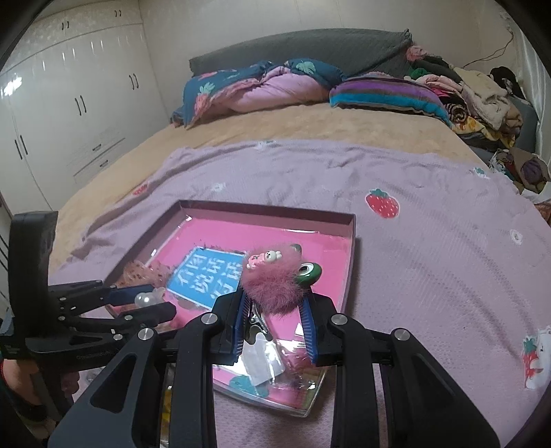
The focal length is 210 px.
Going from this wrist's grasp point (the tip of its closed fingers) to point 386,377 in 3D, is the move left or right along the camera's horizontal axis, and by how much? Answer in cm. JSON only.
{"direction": "right", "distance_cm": 3.9}

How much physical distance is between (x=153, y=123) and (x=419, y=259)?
300.6 centimetres

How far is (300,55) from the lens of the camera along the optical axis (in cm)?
138.0

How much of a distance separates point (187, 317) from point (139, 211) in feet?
0.967

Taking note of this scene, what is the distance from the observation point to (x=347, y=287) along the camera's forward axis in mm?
185

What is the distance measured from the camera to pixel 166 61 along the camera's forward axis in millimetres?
1794

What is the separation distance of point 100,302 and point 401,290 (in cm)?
31.4

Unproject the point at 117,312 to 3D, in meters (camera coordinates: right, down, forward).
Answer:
(-0.193, 0.106, 0.193)

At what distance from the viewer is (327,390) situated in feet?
0.453

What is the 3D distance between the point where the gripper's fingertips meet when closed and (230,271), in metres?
0.143

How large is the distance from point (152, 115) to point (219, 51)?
1.251m

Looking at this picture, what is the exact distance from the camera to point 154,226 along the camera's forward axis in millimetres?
320

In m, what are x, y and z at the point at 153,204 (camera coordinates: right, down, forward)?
(-0.262, -0.049, 0.408)

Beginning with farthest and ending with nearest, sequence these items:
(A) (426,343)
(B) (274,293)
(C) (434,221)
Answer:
(C) (434,221), (A) (426,343), (B) (274,293)

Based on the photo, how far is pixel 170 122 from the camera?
2.398m

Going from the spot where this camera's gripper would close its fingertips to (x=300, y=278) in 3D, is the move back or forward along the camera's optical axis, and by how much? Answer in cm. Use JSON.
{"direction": "back", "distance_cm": 3.1}

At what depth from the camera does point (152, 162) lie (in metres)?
0.767

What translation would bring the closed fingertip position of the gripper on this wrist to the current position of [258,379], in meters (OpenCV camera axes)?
(-0.014, 0.098, 0.020)

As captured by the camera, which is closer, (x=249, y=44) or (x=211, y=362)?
(x=211, y=362)

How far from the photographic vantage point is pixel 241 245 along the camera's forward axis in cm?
29.7

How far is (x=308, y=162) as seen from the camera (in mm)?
442

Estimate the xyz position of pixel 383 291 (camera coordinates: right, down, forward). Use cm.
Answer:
(11.7, 6.9, 19.6)

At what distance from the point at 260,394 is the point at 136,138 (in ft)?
9.150

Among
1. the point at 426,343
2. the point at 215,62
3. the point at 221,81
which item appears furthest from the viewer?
the point at 215,62

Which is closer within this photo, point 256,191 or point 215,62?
point 256,191

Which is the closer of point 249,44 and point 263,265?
point 263,265

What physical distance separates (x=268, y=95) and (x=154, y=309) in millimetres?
1174
